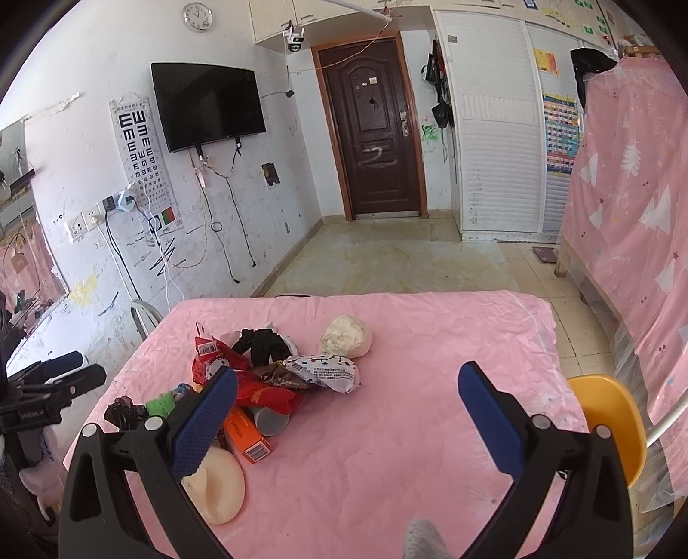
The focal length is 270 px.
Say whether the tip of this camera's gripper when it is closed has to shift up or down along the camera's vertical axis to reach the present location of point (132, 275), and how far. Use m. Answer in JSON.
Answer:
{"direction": "up", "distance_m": 0.114}

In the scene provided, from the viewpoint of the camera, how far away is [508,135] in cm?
145.0

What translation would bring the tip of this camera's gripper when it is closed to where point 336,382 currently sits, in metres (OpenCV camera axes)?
(-0.008, 0.036, 0.075)

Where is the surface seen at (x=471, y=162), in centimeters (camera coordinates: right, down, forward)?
(96.6, -100.5, 168.7)

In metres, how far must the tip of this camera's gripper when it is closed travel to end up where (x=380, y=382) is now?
0.119

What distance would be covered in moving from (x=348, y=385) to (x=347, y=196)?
8.951 ft

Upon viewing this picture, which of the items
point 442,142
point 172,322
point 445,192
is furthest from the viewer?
point 445,192

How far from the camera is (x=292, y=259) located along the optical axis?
2.275m

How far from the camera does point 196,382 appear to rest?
23.6 cm

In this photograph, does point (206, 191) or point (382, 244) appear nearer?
point (206, 191)

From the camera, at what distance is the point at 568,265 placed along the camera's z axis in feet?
4.221

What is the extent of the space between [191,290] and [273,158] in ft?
4.290

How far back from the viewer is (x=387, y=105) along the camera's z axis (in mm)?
2083

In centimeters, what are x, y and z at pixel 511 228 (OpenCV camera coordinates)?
(141.3, -55.0, 187.9)

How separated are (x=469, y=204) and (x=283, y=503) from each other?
222.1 centimetres

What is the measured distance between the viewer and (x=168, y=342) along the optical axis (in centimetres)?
33.4

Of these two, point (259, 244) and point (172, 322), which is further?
point (259, 244)

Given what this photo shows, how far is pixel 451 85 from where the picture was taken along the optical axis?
4.445 ft

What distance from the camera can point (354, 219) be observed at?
284.1cm

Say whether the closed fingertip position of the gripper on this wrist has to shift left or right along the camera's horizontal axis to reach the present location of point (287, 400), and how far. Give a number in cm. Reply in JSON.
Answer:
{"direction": "left", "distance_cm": 4.6}

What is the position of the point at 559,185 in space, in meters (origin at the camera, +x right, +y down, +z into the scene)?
(1.783, -0.897, 1.514)

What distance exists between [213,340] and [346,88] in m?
2.770

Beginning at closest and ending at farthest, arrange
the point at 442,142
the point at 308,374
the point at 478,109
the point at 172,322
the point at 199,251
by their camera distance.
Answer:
the point at 308,374, the point at 172,322, the point at 199,251, the point at 478,109, the point at 442,142

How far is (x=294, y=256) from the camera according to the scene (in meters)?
2.308

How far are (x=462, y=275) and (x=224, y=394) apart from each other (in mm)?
1776

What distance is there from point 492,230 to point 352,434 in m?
2.245
